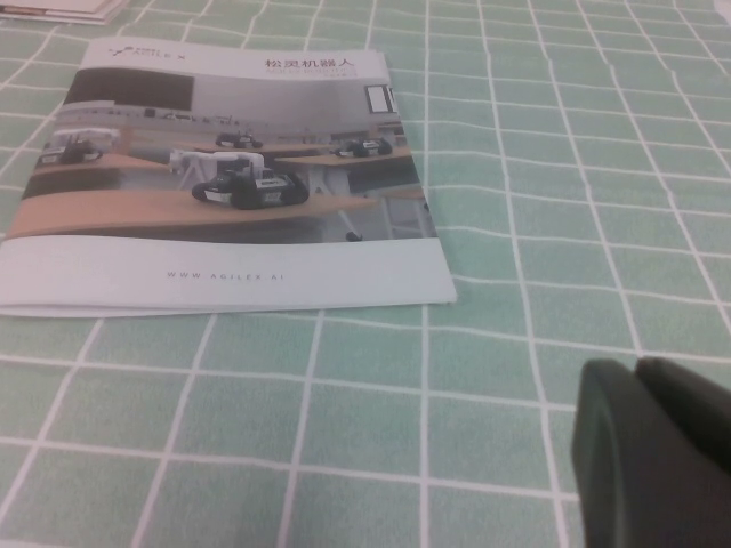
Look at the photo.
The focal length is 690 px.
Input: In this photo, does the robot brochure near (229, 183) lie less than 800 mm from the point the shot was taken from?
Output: yep
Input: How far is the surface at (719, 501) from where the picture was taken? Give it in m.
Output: approx. 0.053 m
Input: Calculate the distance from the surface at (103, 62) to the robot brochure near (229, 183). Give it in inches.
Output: approx. 6.6 in
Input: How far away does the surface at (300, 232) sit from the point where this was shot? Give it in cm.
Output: approx. 35.3 cm
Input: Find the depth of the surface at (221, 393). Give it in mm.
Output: approx. 276 mm
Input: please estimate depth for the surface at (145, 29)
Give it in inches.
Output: approx. 21.2 in
